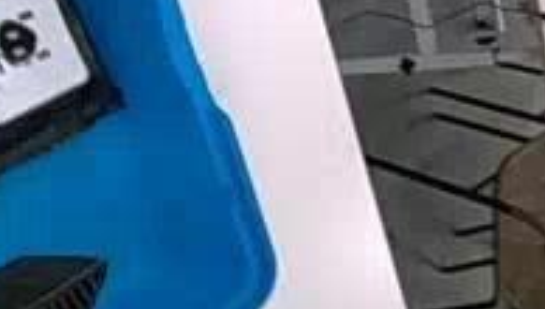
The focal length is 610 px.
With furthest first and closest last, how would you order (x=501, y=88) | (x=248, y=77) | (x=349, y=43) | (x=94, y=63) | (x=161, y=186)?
(x=501, y=88)
(x=349, y=43)
(x=248, y=77)
(x=161, y=186)
(x=94, y=63)

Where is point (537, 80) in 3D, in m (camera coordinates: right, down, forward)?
(1.194, -0.332, 2.612)

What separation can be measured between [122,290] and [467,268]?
187.2cm

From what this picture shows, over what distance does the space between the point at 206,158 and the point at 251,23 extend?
0.144 metres

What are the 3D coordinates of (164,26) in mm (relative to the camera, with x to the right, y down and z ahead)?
(-57, -69, 328)

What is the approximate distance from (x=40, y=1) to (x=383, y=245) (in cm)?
39.4

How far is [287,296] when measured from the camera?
507 millimetres

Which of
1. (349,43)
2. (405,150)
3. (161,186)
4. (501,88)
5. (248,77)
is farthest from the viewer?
(501,88)

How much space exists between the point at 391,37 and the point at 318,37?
1402 mm

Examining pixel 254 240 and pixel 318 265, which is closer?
pixel 254 240

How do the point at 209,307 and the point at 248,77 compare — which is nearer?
the point at 209,307

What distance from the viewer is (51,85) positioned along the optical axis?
1.090 feet

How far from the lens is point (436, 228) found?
6.877ft

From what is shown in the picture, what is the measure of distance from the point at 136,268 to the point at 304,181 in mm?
164

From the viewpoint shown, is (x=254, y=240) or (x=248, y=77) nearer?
(x=254, y=240)

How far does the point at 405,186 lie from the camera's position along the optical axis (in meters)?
1.955

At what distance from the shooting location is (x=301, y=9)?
0.495m

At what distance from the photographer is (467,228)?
2187 mm

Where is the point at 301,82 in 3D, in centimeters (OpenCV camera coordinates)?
(2.5, -6.0, 50.1)

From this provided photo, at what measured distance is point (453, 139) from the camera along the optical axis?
2149 millimetres

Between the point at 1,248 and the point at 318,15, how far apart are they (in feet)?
0.976

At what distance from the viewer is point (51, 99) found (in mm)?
334

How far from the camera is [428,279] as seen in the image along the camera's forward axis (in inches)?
81.48
